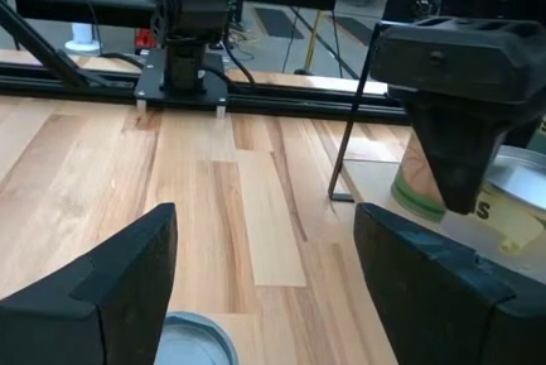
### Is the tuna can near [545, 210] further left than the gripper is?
no

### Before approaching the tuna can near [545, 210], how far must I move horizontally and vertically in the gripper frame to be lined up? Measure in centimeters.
right: 14.2, down: 4.2

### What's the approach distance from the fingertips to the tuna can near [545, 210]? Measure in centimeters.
7.9

